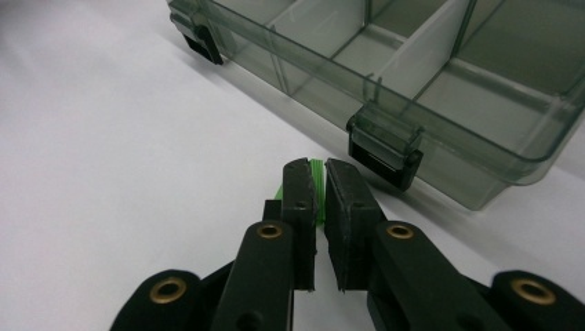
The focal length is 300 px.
What depth does the camera see the box at (414, 68) at (cm)?
11.1 cm.

Given 4.2 cm, is the black latch at (384, 149) nearer the camera than that? (Y/N)
N.

Of the two, the point at (302, 218) and the point at (204, 29), which is closest to the camera?
The point at (302, 218).

